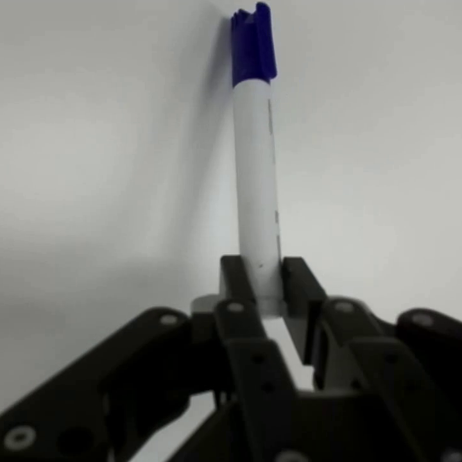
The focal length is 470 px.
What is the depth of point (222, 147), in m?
0.206
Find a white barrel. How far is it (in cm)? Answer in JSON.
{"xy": [255, 160], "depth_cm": 17.5}
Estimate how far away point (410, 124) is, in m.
0.262
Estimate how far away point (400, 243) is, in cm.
26.6
